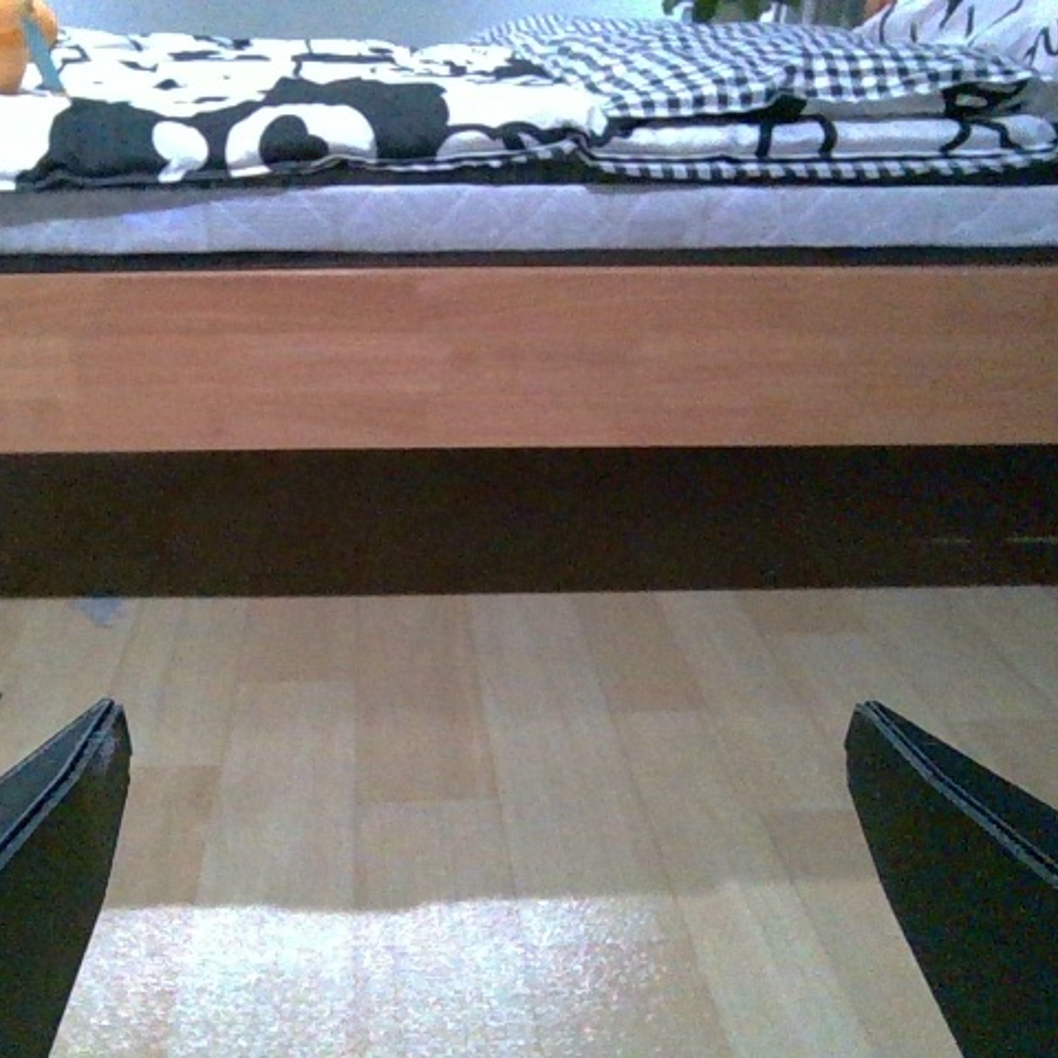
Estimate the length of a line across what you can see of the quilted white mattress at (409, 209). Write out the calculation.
Physical size ≈ 5.5 cm
Edge pixels: (409, 186), (410, 252)
Apparent size = √((410 - 409)² + (252 - 186)²) = 66 px
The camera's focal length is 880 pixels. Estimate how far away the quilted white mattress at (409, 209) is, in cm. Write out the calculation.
Depth = focal length · physical size / apparent size = 880 · 5.5 / 66 = 73.3 cm
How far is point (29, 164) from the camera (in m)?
0.717
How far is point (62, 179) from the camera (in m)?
0.725
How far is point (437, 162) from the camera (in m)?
0.749
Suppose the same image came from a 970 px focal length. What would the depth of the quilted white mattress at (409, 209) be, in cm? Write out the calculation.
Depth = focal length · physical size / apparent size = 970 · 5.5 / 66 = 80.8 cm
